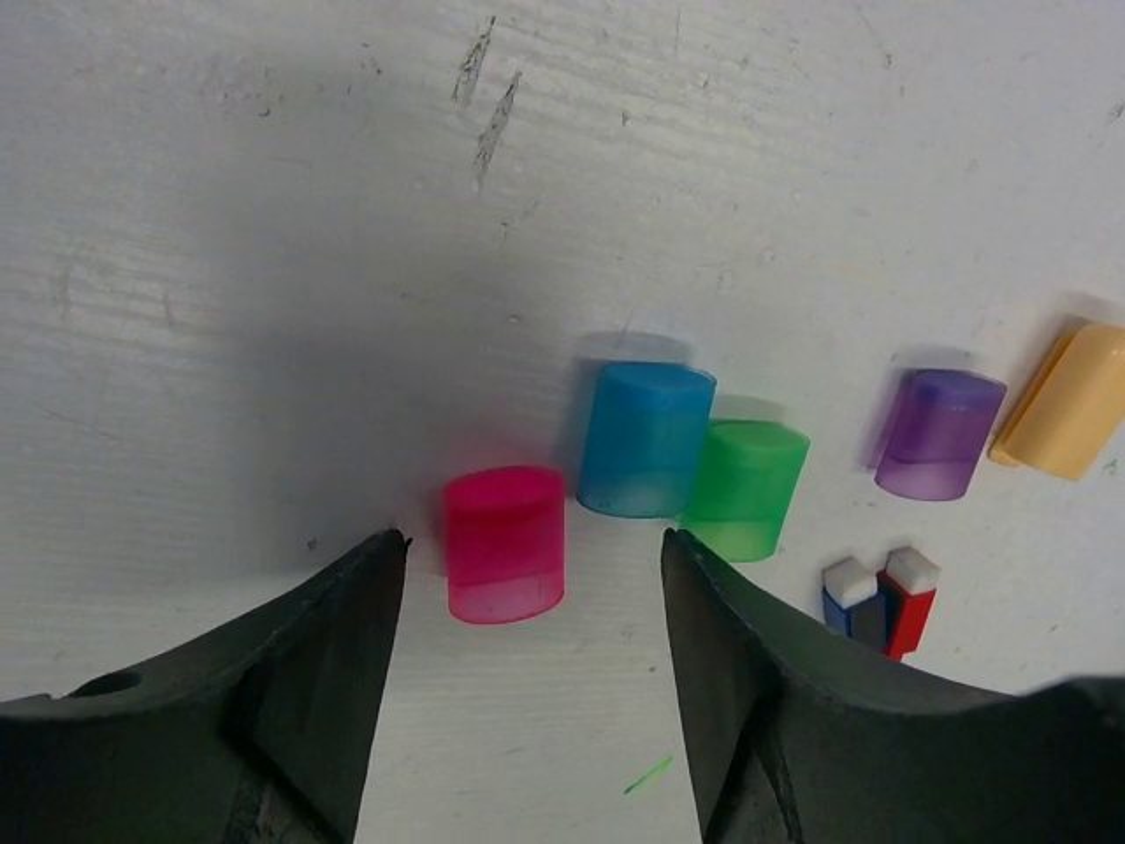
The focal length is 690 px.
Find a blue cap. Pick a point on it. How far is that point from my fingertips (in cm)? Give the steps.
Where the fingertips would meet: pixel (535, 541), depth ~ 14.8 cm
Blue cap: pixel (645, 435), depth ~ 14.1 cm
Ahead = object depth - fingertip depth = 14.1 - 14.8 = -0.7 cm
Right of the fingertips ~ 2.3 cm
Down from the fingertips ~ -2.3 cm
Total distance = sqrt(ahead**2 + right**2 + down**2) = sqrt((-0.7)**2 + 2.3**2 + (-2.3)**2) = 3.3 cm
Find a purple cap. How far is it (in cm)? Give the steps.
Pixel: (946, 408)
Opposite edges: (916, 497), (959, 371)
Size in pixels = sqrt((959 - 916)**2 + (497 - 371)**2) = 133 px
Physical size ~ 3.3 cm
Depth = focal length * physical size / size in pixels = 690 * 3.3 / 133 = 17.1 cm
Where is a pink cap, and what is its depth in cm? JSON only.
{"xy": [501, 514], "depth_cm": 14.2}
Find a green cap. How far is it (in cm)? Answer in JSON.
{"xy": [751, 461], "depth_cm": 15.3}
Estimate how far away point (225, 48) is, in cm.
10.3
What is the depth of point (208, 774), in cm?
6.6
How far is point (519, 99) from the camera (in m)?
0.12
